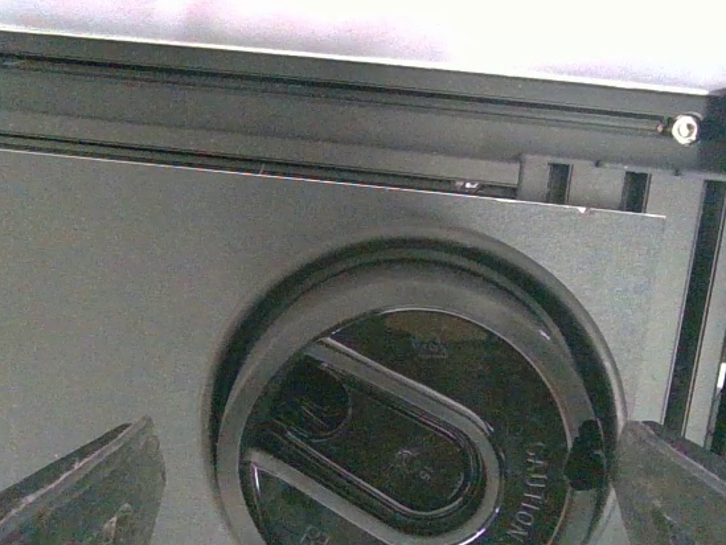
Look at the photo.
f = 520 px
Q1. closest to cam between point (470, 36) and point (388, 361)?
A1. Point (388, 361).

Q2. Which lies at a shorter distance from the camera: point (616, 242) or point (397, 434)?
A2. Point (397, 434).

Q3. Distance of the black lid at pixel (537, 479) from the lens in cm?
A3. 9.3 centimeters.

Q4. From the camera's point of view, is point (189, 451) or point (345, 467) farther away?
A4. Point (189, 451).

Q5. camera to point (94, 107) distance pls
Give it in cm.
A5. 23.6 centimeters.

